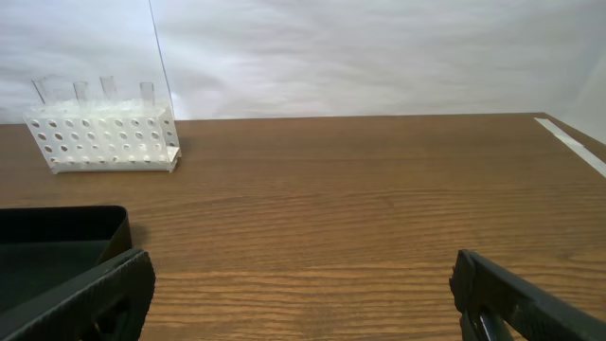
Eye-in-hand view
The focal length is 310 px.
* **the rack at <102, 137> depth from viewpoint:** 428 millimetres
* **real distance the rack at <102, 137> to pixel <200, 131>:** 174 millimetres
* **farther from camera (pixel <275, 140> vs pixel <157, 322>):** Pixel <275, 140>
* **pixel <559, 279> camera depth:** 297 millimetres
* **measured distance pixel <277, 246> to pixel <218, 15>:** 410 millimetres
